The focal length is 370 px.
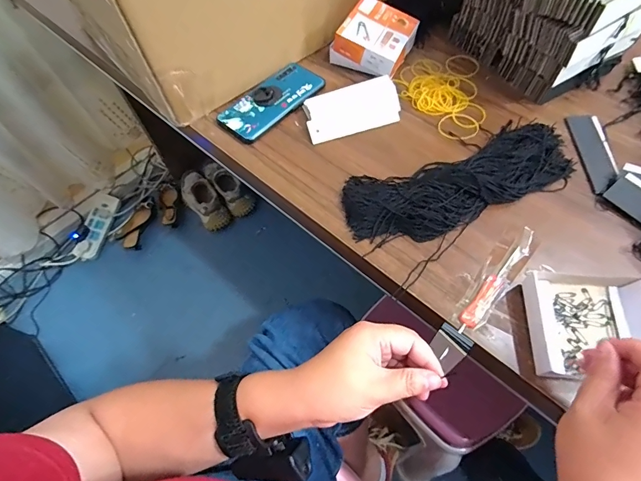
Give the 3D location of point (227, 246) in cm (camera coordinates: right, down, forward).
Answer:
(-32.7, 2.2, 129.0)

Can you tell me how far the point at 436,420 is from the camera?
1.996 ft

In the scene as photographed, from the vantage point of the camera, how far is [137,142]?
1325 millimetres

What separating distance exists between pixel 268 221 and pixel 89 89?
67.7cm

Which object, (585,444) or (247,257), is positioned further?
(247,257)

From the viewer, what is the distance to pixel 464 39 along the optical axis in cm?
56.7

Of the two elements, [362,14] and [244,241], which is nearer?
[362,14]

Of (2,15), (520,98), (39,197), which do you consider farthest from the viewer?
(39,197)

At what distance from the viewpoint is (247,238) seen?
129.0cm

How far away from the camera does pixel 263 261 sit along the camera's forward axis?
4.079 ft

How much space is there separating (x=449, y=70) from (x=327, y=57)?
0.188 metres

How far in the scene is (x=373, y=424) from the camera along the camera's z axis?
828mm

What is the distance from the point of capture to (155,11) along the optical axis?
403 mm

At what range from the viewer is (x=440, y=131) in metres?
0.503

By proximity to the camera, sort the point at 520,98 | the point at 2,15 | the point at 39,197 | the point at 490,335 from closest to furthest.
the point at 490,335
the point at 520,98
the point at 2,15
the point at 39,197

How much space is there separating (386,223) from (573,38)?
29.9 centimetres

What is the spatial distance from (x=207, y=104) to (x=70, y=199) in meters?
0.989

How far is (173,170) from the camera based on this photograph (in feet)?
4.721

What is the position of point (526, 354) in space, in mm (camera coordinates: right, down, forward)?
(198, 109, 353)

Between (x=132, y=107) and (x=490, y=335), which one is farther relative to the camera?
(x=132, y=107)

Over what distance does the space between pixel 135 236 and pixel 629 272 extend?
130.7 centimetres

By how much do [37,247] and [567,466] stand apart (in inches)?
60.26

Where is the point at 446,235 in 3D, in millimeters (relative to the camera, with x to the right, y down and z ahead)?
(144, -6, 419)
